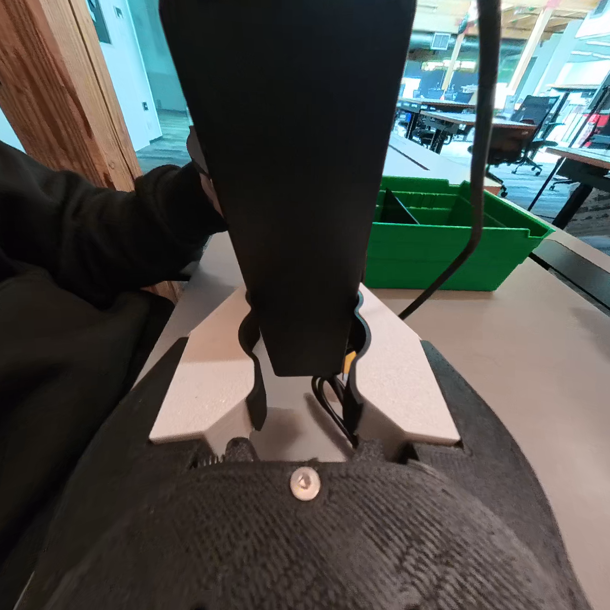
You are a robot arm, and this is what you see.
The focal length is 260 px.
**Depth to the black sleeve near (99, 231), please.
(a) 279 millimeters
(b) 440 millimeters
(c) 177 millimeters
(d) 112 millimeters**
a

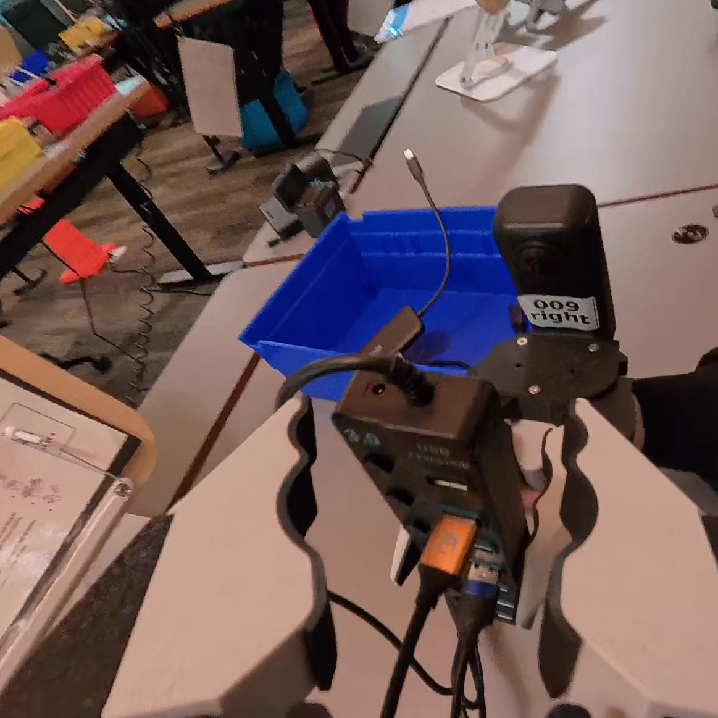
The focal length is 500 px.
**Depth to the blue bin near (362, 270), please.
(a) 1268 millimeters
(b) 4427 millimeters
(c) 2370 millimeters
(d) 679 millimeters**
d

